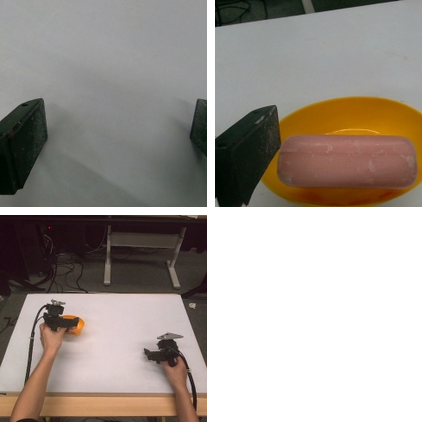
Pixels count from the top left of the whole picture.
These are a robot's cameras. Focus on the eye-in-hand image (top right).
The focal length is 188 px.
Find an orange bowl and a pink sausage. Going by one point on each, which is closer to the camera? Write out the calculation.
Orange bowl: at (394, 116), depth ≈ 15.4 cm
Pink sausage: at (347, 162), depth ≈ 10.0 cm
Comparison: 10.0 < 15.4
Answer: pink sausage
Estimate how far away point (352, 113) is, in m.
0.15
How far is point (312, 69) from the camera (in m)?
0.23
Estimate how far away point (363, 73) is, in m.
0.23
